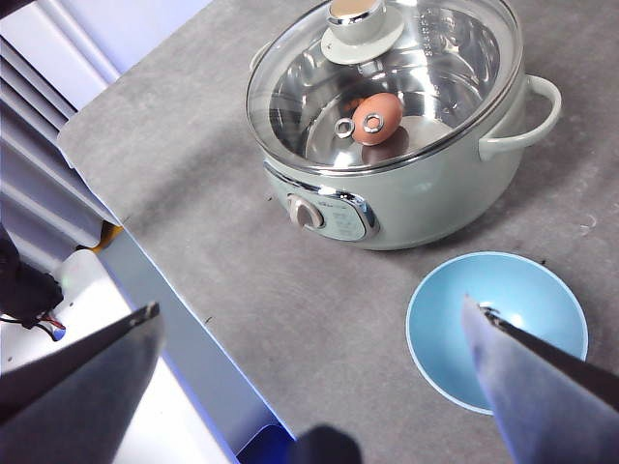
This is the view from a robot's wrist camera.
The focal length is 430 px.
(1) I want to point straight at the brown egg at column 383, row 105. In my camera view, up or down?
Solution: Up
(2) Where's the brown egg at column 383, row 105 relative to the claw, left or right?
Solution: Right
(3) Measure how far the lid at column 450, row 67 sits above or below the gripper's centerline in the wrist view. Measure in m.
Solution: Up by 0.067 m
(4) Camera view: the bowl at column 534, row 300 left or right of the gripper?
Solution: Right
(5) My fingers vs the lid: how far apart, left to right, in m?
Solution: Right by 0.130 m
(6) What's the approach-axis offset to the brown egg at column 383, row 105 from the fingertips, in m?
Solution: 0.313 m
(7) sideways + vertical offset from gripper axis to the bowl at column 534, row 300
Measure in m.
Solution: Right by 0.167 m; down by 0.099 m
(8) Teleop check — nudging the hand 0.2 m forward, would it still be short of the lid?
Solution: Yes
